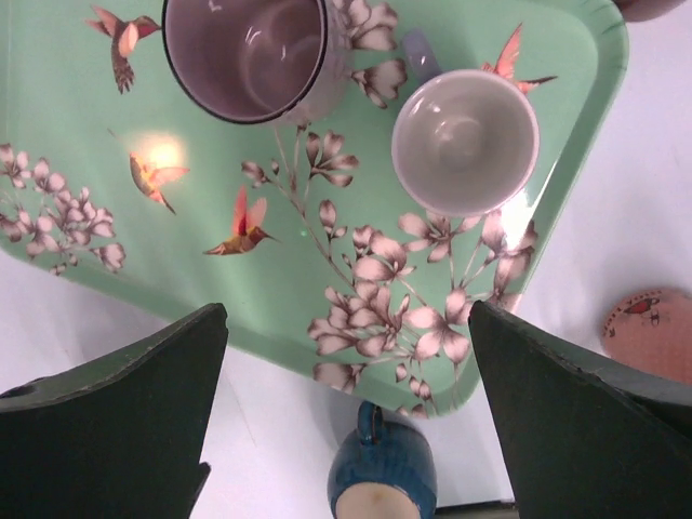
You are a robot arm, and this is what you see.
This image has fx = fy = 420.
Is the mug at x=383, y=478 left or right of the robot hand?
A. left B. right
B
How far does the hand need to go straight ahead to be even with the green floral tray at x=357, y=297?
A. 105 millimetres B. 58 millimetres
A
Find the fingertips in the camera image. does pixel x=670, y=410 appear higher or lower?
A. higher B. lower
B
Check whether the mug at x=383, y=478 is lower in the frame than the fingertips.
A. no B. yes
B
